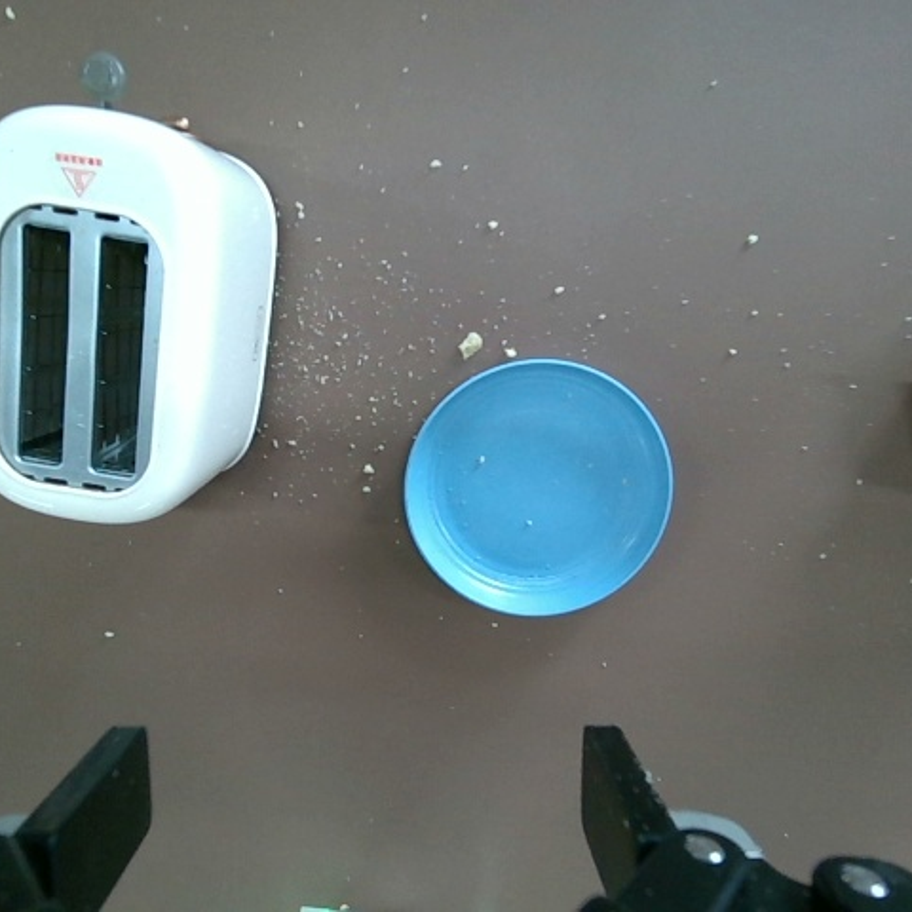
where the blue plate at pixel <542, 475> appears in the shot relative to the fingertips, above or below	above
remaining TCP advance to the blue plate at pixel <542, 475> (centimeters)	40
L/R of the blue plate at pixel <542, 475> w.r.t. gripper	right
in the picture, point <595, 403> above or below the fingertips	above
